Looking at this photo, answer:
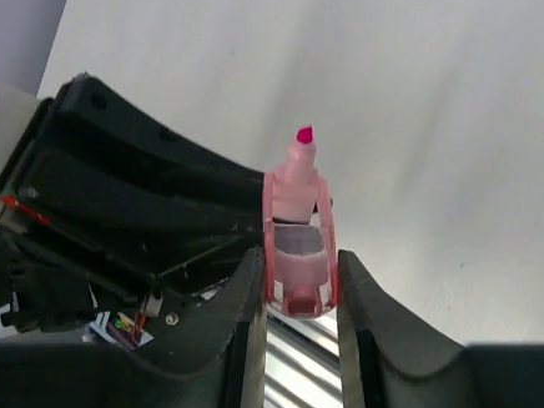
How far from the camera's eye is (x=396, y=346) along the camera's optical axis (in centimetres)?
7.5

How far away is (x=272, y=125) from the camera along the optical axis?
49.1 cm

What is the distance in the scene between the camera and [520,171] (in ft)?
1.21

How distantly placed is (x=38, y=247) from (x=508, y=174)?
0.33 meters

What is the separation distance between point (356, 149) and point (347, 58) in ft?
0.28

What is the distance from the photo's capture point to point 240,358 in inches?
3.32

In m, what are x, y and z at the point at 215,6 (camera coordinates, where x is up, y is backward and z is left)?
(0.215, -0.535, 0.062)

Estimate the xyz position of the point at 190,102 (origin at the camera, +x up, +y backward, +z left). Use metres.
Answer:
(0.112, -0.549, 0.090)

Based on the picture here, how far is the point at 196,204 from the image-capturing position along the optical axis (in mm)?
218

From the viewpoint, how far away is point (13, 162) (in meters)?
0.20

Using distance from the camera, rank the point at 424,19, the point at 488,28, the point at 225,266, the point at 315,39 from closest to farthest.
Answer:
the point at 225,266 < the point at 488,28 < the point at 424,19 < the point at 315,39

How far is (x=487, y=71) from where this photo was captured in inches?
15.07

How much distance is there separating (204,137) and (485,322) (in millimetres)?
336

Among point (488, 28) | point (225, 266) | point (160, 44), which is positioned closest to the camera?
point (225, 266)

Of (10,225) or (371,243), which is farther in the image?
(371,243)

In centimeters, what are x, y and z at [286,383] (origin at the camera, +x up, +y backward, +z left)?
(-17.2, -47.0, -1.4)

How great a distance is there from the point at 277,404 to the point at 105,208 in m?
0.34

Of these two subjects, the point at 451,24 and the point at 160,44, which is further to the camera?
the point at 160,44

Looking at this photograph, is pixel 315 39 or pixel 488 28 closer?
pixel 488 28

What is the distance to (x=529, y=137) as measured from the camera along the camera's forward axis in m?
0.36

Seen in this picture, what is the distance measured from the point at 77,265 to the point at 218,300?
0.462ft

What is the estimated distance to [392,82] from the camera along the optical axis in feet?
1.40
